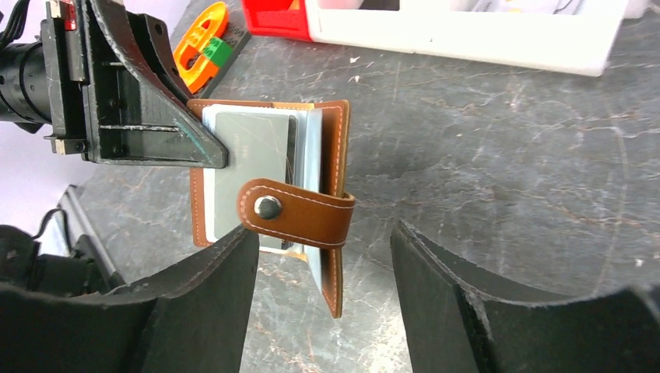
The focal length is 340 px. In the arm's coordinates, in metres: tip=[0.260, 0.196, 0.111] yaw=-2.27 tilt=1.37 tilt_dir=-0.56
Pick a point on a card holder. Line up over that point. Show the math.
Card holder: pixel (312, 221)
Where the gripper would land: (324, 225)
Error right in the image ~ 0.011 m (measured in the arm's xy plane; from this camera angle, the point appears left of the landing spot)
Error up in the image ~ -0.007 m
Image right, in the arm's axes = (cos(yaw), sin(yaw)) = (cos(-2.27), sin(-2.27)) = (-0.644, -0.765)
Image up, in the arm's axes = (-sin(yaw), cos(yaw)) = (0.765, -0.644)
Move = error right * image right + error up * image up = 0.011 * (-0.644, -0.765) + (-0.007) * (0.765, -0.644) = (-0.012, -0.004) m
Goal = tip + move = (0.260, 0.196) + (-0.012, -0.004) = (0.248, 0.192) m
Distance to move = sqrt((-0.012)**2 + (-0.004)**2) = 0.013 m
Lined up to begin with (within 0.02 m)? 0.013 < 0.02, so yes
